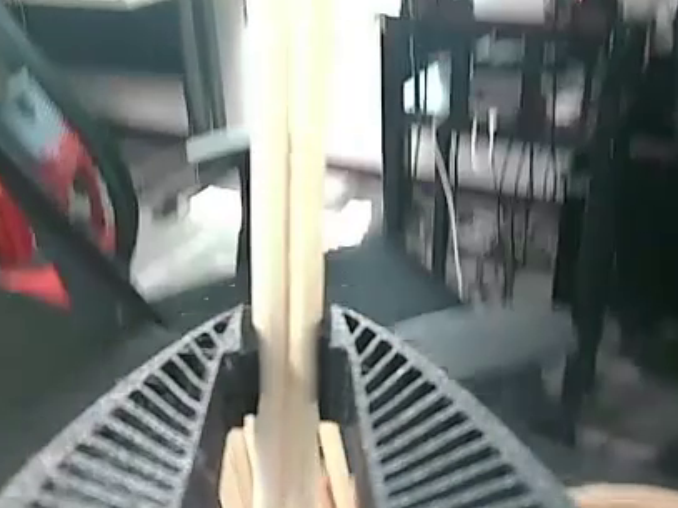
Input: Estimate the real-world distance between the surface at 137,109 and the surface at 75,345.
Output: about 74.7 inches
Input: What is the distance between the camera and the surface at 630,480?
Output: about 15.6 inches
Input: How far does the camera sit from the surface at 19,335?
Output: about 20.8 inches
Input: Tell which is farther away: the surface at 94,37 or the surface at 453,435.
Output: the surface at 94,37
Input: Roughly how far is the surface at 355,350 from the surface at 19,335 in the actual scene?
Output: about 18.5 inches
